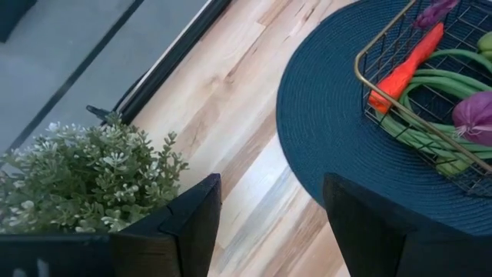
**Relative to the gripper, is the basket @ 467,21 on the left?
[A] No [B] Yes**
[A]

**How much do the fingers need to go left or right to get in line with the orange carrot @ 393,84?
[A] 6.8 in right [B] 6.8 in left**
[A]

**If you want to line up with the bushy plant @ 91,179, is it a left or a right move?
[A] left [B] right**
[A]

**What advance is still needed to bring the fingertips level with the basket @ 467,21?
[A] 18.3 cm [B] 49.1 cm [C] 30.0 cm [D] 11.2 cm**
[C]

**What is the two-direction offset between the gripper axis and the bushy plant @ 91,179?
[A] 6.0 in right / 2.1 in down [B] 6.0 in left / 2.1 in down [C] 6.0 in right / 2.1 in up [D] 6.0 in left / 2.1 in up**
[B]

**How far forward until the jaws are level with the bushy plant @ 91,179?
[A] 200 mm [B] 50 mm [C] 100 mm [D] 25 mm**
[C]

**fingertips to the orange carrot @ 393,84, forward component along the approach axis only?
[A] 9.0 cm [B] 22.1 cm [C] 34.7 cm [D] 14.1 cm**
[B]

